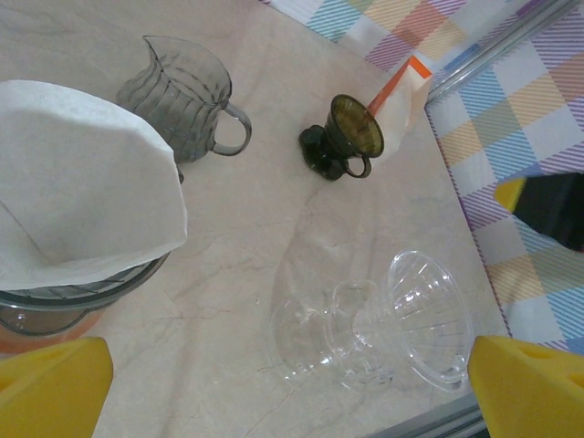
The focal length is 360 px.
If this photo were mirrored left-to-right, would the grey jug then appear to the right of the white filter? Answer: no
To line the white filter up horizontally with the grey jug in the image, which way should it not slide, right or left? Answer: left
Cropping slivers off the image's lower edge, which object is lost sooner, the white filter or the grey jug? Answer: the white filter
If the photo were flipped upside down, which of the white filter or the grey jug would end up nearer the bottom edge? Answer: the grey jug
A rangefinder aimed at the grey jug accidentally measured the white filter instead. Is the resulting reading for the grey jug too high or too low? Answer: too low
